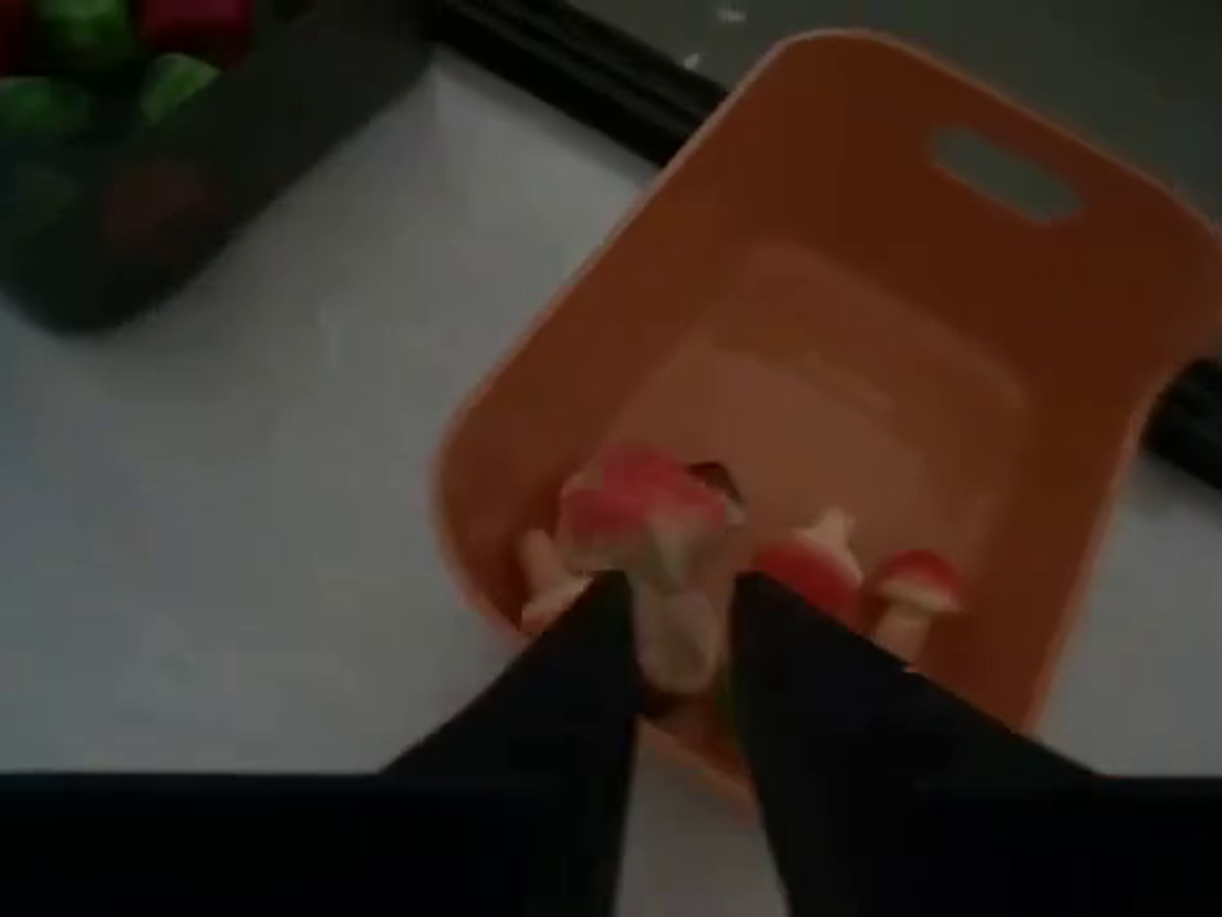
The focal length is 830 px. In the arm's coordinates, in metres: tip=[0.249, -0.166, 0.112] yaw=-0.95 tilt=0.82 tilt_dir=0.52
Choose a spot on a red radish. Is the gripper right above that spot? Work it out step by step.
Red radish: at (917, 582)
Spot straight below the gripper: (599, 733)
Offset right in the picture: about 0.085 m
Offset up in the picture: about 0.039 m
Picture right, in the arm's axes = (cos(yaw), sin(yaw)) = (cos(-0.95), sin(-0.95)) = (0.582, -0.813)
Picture up, in the arm's axes = (-sin(yaw), cos(yaw)) = (0.813, 0.582)
Move = offset right * picture right + offset up * picture up = 0.085 * (0.582, -0.813) + 0.039 * (0.813, 0.582) = (0.081, -0.046) m
Goal = tip + move = (0.249, -0.166) + (0.081, -0.046) = (0.330, -0.212) m
Distance to move = sqrt(0.081^2 + (-0.046)^2) = 0.093 m
Lined up (within 0.02 m)? 0.093 >= 0.02, so no
